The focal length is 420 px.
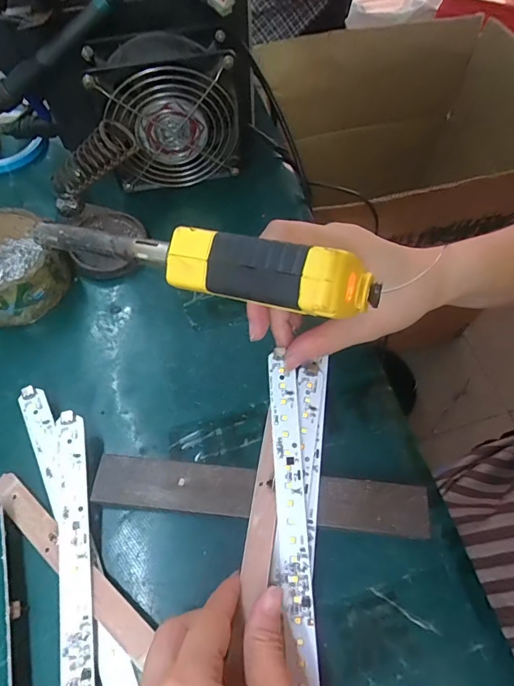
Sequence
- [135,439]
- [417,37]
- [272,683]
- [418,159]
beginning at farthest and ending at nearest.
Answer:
[418,159] → [417,37] → [135,439] → [272,683]

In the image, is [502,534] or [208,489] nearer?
[208,489]

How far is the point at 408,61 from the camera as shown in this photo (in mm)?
763

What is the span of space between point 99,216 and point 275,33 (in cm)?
55.6

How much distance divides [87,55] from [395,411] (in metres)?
0.36

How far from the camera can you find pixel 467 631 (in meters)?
0.24

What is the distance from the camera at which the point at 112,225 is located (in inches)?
15.16

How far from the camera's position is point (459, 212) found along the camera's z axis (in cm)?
61.8

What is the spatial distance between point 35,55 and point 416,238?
0.54 meters

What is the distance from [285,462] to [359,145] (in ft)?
3.02

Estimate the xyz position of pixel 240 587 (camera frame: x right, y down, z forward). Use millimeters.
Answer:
(-9, 135, 232)

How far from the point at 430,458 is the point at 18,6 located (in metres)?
1.01

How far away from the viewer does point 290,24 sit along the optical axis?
70.3 centimetres

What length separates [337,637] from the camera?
242mm

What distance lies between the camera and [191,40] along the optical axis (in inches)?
12.97

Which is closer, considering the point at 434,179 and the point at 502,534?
the point at 502,534

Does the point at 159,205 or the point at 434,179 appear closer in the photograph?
the point at 159,205

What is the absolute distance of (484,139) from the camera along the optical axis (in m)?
1.02

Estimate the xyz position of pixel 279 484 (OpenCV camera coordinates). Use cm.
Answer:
(1.3, 8.5, 25.4)

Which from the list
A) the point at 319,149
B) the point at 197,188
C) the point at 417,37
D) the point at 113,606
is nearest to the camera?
the point at 113,606

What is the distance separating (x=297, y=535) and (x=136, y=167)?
334 mm

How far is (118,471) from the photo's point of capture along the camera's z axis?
10.70 inches

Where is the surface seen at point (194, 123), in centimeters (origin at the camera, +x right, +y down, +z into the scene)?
(-5.3, -18.5, 35.6)
